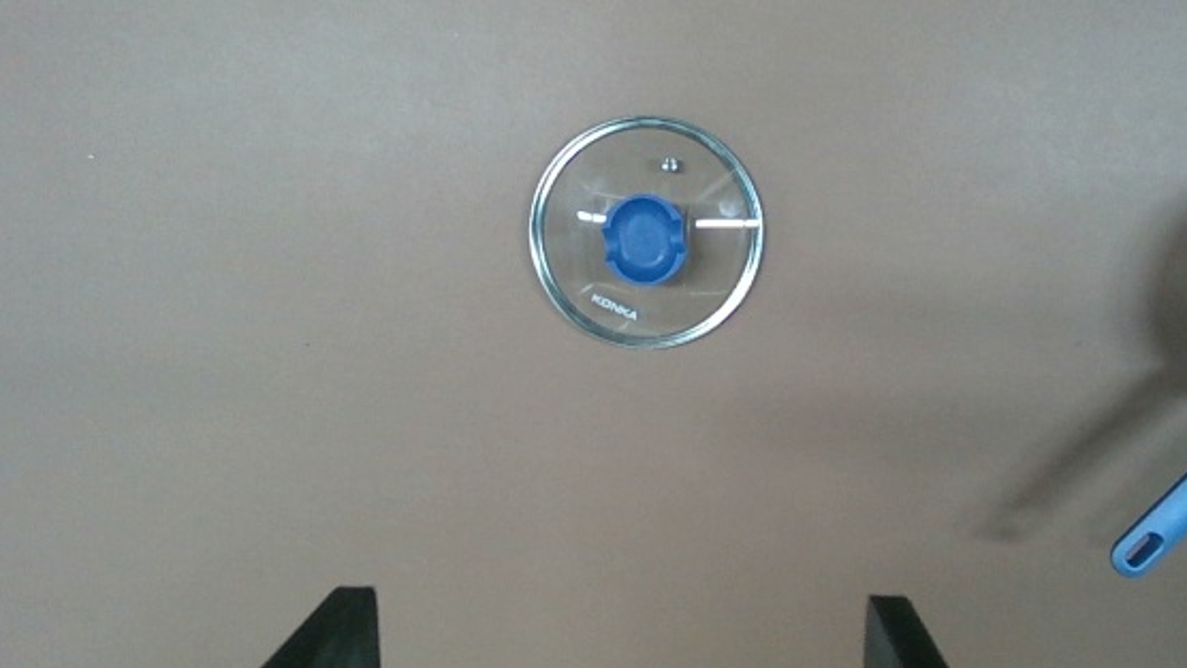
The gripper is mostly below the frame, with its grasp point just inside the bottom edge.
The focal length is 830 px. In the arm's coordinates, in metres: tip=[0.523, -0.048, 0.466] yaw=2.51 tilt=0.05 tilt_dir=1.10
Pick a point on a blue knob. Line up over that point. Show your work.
Blue knob: at (647, 233)
Going straight down, the gripper lands at: (656, 323)
Error right in the image ≈ -0.003 m
Error up in the image ≈ 0.071 m
Image right, in the arm's axes = (cos(yaw), sin(yaw)) = (cos(2.51), sin(2.51)) = (-0.807, 0.590)
Image up, in the arm's axes = (-sin(yaw), cos(yaw)) = (-0.590, -0.807)
Move = error right * image right + error up * image up = -0.003 * (-0.807, 0.590) + 0.071 * (-0.590, -0.807) = (-0.039, -0.059) m
Goal = tip + move = (0.523, -0.048) + (-0.039, -0.059) = (0.484, -0.107) m
Distance to move = sqrt((-0.039)^2 + (-0.059)^2) = 0.071 m
Lined up to begin with (within 0.02 m)? 0.071 >= 0.02, so no
